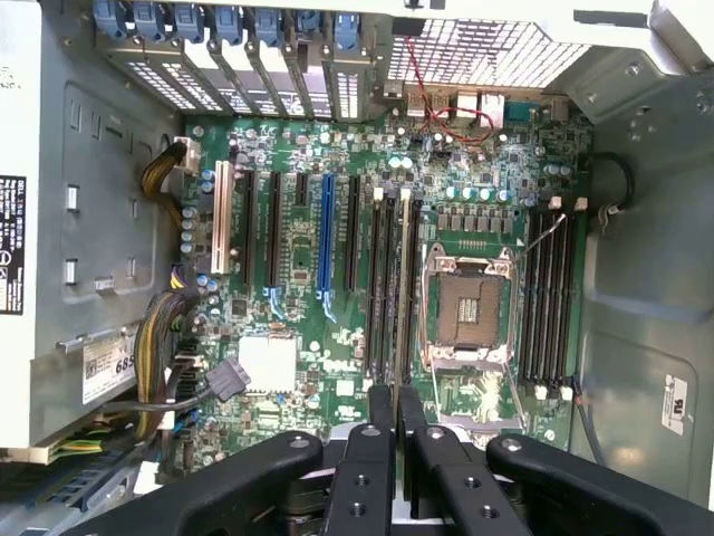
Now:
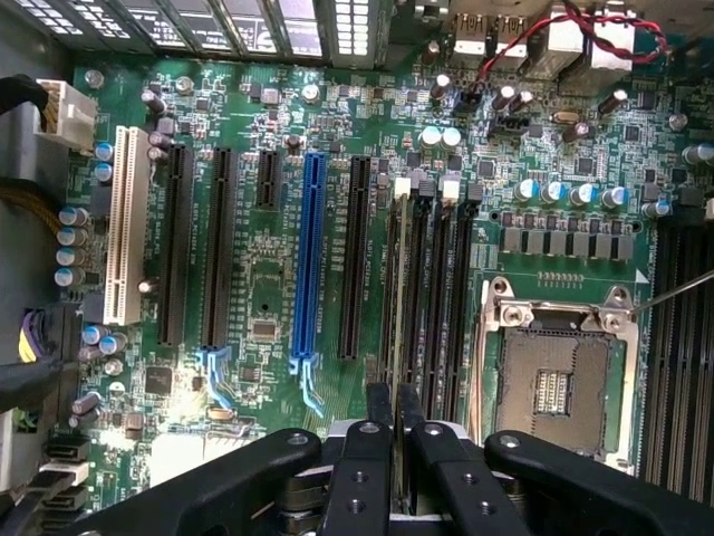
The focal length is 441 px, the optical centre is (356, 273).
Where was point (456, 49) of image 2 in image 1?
[408, 113]
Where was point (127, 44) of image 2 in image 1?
[218, 111]
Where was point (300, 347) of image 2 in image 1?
[322, 285]
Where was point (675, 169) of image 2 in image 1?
[539, 178]
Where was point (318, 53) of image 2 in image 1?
[329, 113]
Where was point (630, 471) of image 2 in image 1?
[513, 354]
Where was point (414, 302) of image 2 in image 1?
[387, 258]
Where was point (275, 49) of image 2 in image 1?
[303, 112]
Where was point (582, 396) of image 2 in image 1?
[485, 312]
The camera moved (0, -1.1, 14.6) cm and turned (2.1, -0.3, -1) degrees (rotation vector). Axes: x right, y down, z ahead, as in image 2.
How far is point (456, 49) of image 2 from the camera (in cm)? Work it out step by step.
Same point in image 1: (408, 113)
Lens distortion: small
Without the rotation = (408, 113) rotated by (-2.1, 0.3, 1) degrees = (412, 132)
Parallax in y = 132 − 49 = 83 px
Pixels from centre = 132 − 273 = -141 px
Depth = (focal length × move down − pixels from centre × move ahead) ÷ parallax = (441 × (-1.1) − (-141) × 14.6) ÷ 83 = (-485.1 − (-2058.6)) ÷ 83 = 1573.5 ÷ 83 = 19.0 cm
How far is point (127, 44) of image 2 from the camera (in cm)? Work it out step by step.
Same point in image 1: (218, 111)
Lens distortion: small
Without the rotation = (218, 111) rotated by (-2.1, 0.3, 1) degrees = (225, 127)
Parallax in x = 225 − 127 = 98 px
Pixels from centre = 225 − 356 = -131 px
Depth = (focal length × move right − pixels from centre × move ahead) ÷ parallax = (441 × 0 − (-131) × 14.6) ÷ 98 = (0 − (-1912.6)) ÷ 98 = 1912.6 ÷ 98 = 19.5 cm
